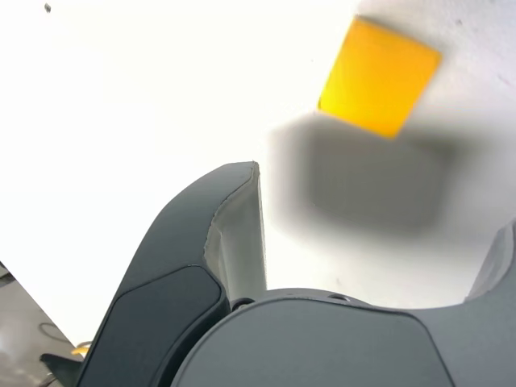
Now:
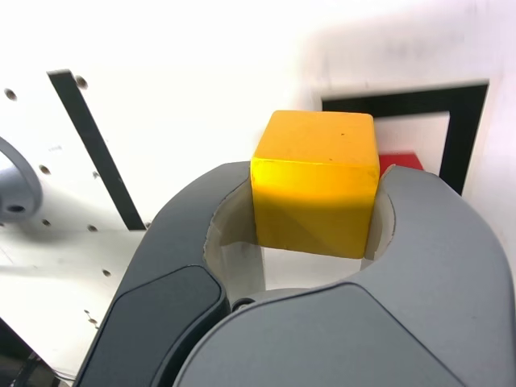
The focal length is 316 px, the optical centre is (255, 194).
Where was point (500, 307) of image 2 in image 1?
out of view
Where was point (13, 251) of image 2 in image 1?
out of view
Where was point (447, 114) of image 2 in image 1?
out of view
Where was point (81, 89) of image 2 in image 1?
hidden
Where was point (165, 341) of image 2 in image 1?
on the gripper
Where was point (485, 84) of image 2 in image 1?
out of view
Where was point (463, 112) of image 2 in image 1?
out of view
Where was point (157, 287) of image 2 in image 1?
on the gripper
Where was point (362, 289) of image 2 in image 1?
on the gripper
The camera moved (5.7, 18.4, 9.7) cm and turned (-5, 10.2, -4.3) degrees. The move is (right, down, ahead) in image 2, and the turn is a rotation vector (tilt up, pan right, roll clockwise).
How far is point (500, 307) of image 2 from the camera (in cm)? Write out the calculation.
In image 1: out of view, so can't triangulate
Depth ≈ 5.6 cm
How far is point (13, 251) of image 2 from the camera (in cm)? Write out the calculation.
In image 1: out of view, so can't triangulate
Depth ≈ 35.6 cm
